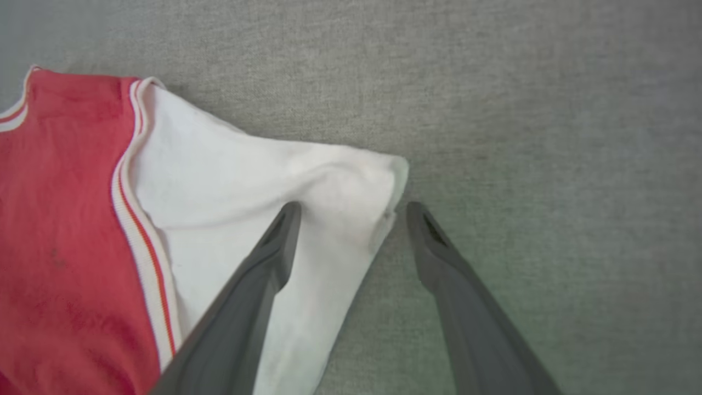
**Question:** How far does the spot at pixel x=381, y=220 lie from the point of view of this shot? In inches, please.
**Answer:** 4.1 in

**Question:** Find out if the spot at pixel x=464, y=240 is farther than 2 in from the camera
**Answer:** yes

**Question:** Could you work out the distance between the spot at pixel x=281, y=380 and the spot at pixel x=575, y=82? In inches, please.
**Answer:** 6.6 in

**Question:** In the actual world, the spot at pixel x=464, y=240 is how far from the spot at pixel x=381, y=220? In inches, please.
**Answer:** 1.3 in

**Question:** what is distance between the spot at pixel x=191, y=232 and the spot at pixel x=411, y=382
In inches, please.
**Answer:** 4.6 in

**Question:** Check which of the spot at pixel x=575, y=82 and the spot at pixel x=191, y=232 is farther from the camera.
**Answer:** the spot at pixel x=191, y=232

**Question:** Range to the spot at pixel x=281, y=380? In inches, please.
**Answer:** 4.5 in

